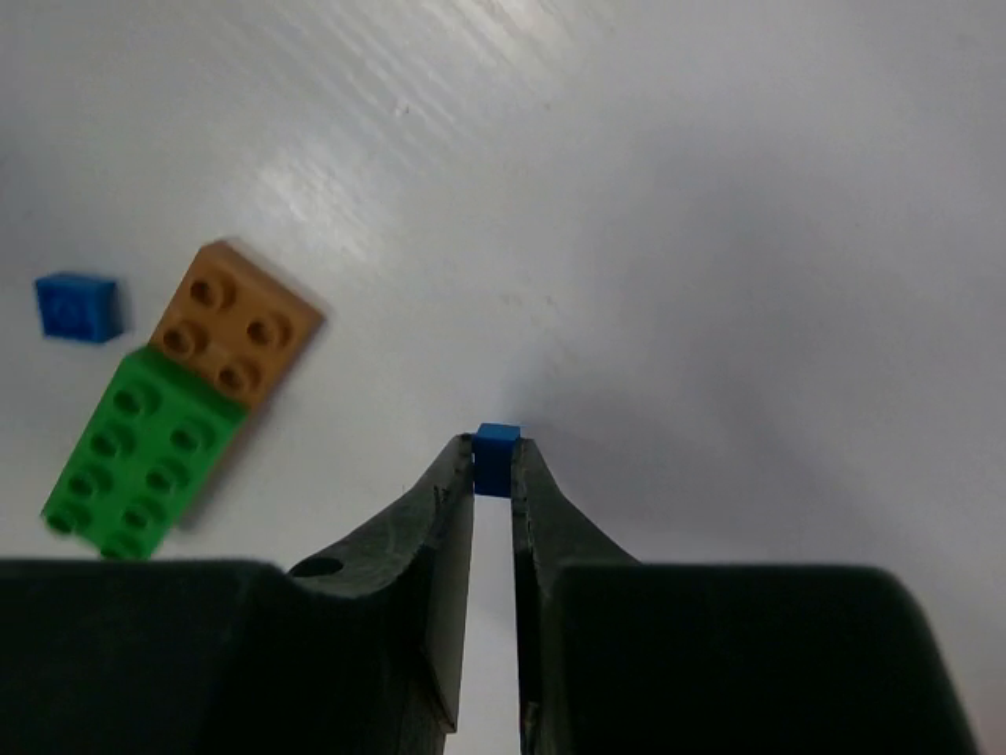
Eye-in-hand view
**If I drew a straight line from the green-and-orange brick @ x=159, y=431 to the small blue plastic brick @ x=79, y=305, how long would it be?**
0.038 m

**How wide do my fingers need to spread to hold the green-and-orange brick @ x=159, y=431?**
0.031 m

**Looking at the picture, what's the actual width of the orange brick @ x=236, y=326?**
0.031 m

**Looking at the picture, what's the actual width of the small blue plastic brick @ x=79, y=305?**
0.018 m

**What is the depth value of the green-and-orange brick @ x=159, y=431?**
0.151 m

**So how far away from us is the small blue plastic brick @ x=79, y=305 in this picture?**
0.152 m

